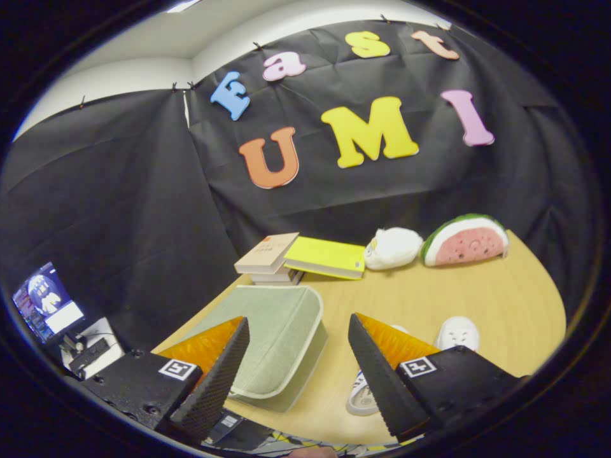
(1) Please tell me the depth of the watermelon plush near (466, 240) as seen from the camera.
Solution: roughly 45.2cm
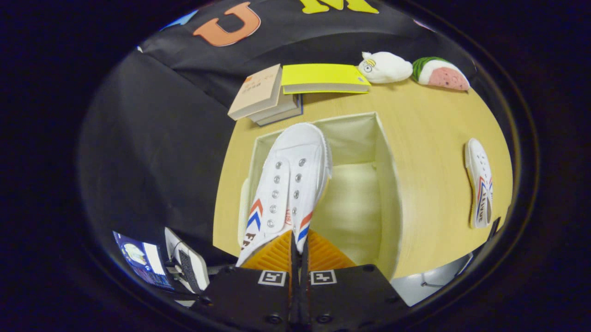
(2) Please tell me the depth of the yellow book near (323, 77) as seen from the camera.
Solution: roughly 35.2cm
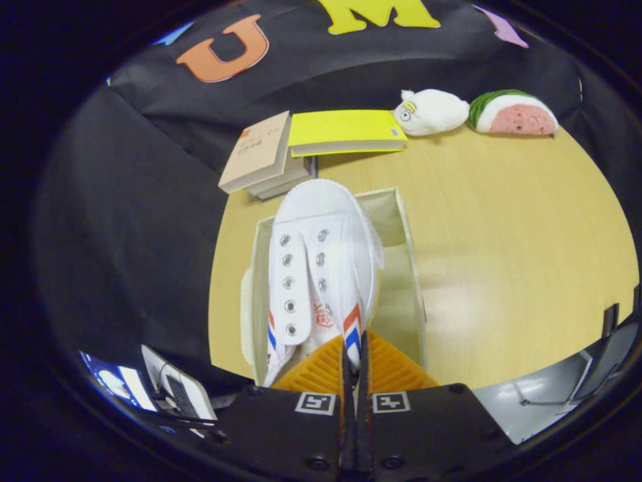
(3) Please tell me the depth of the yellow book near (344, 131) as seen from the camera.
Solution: roughly 42.8cm
